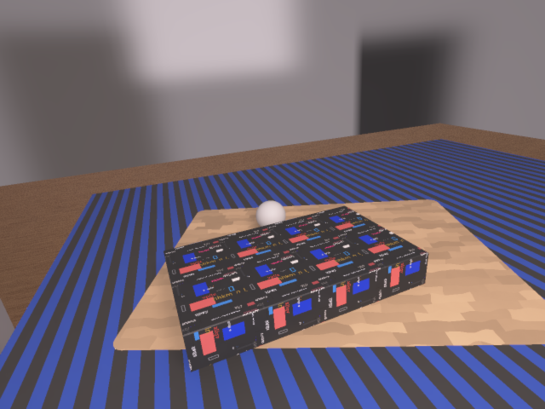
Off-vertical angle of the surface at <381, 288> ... 0 degrees
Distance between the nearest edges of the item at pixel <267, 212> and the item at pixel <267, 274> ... 0.035 m
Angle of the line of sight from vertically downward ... 68 degrees
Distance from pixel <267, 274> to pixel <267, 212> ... 0.153 m
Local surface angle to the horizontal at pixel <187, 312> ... 0 degrees
